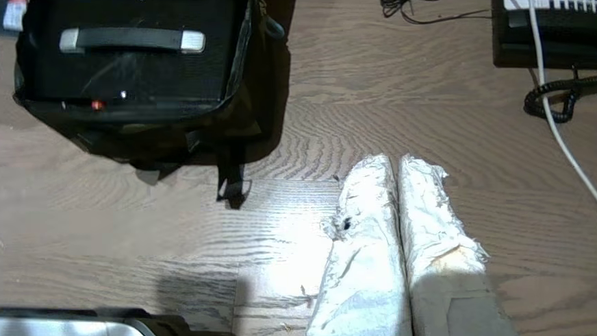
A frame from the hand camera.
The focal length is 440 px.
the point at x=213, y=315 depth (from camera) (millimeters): 662
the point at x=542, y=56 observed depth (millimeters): 667
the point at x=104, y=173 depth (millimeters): 758
